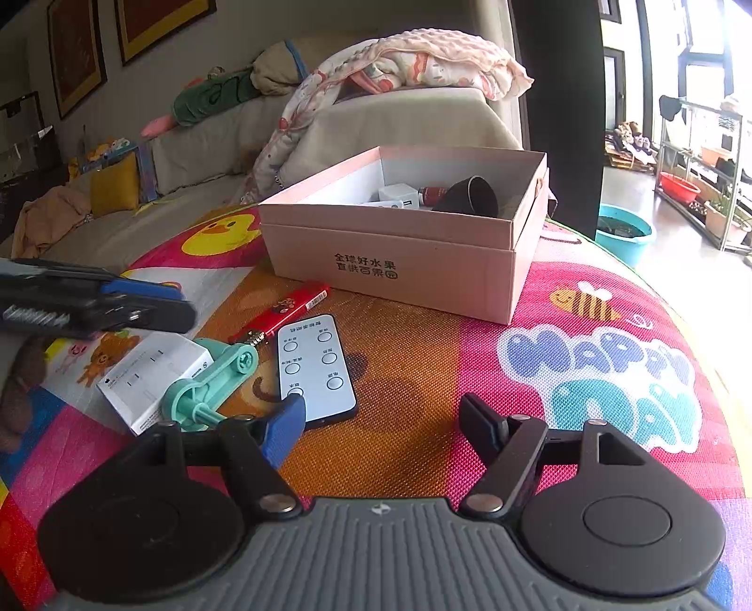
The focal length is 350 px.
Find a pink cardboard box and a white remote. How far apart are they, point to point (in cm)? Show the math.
Pink cardboard box: pixel (460, 263), depth ≈ 19.4 cm
White remote: pixel (309, 348), depth ≈ 20.3 cm
Difference across the image ≈ 10.0 cm
Depth difference = 20.3 − 19.4 = 0.9 cm
Straight-line distance = √(difference across the image² + depth difference²) = √(10.0² + 0.9²) = 10.0 cm
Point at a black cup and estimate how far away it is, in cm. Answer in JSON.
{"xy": [471, 196], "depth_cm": 29.1}
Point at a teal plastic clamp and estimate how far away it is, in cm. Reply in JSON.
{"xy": [191, 402], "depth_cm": 14.5}
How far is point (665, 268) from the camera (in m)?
1.109
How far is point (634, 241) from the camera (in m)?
0.993
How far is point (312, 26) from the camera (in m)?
0.930
